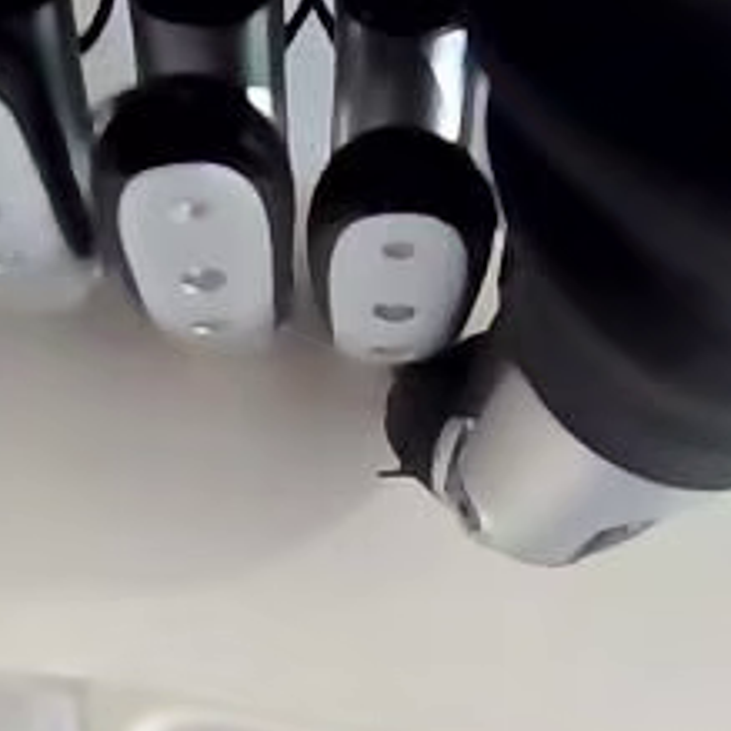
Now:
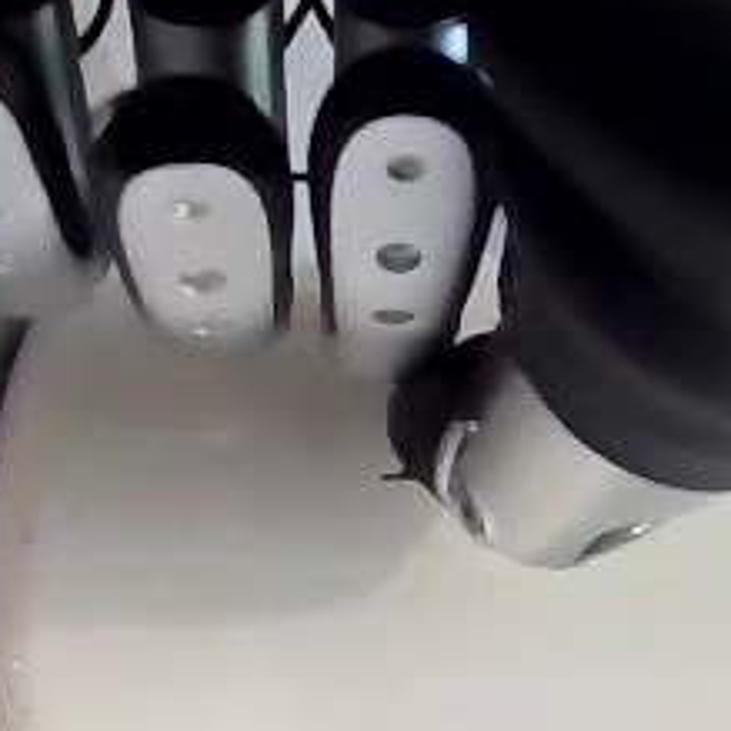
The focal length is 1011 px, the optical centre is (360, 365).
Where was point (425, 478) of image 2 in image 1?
on the gripper
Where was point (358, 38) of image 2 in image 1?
on the gripper
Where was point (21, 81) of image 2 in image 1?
on the gripper
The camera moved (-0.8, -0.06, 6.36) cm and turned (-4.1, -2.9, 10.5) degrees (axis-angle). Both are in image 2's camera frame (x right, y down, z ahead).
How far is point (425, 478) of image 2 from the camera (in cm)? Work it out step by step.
In image 1: it moves with the camera, so can't triangulate
Estimated depth ≈ 10.9 cm
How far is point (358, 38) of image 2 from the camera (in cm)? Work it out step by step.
In image 1: it moves with the camera, so can't triangulate
Estimated depth ≈ 9.6 cm
